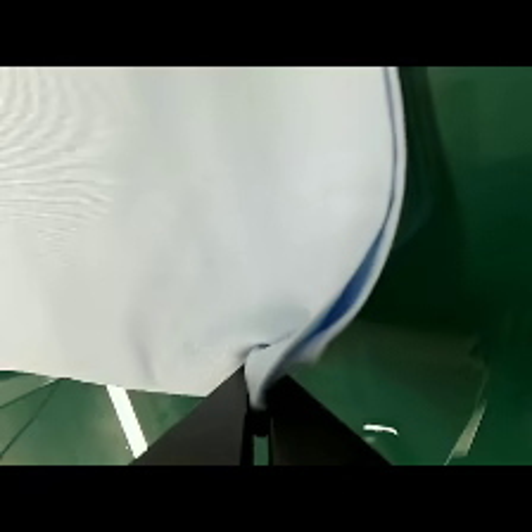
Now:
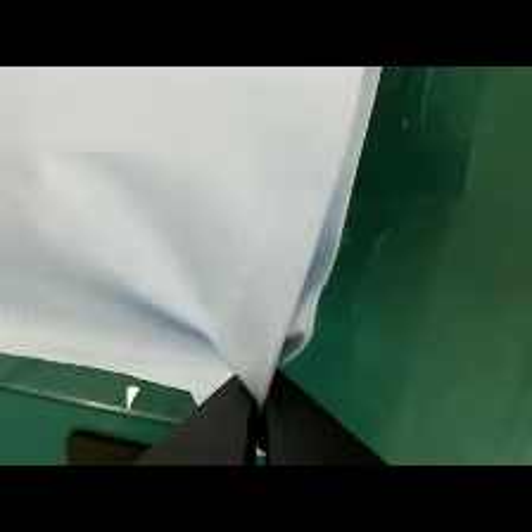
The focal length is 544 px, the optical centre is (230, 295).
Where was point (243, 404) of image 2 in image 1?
on the gripper
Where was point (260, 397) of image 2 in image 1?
on the gripper
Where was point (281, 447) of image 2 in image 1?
on the gripper
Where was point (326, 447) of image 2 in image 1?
on the gripper
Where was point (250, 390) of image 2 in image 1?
on the gripper
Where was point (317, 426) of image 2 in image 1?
on the gripper
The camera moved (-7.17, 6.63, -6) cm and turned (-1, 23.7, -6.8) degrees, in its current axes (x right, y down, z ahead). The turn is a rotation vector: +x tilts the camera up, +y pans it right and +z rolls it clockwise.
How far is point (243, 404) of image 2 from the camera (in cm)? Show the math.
Match in image 1: it moves with the camera, so can't triangulate
Depth by eye: about 13.5 cm
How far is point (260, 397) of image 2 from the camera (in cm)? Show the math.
Match in image 1: it moves with the camera, so can't triangulate
Depth by eye: about 14.5 cm
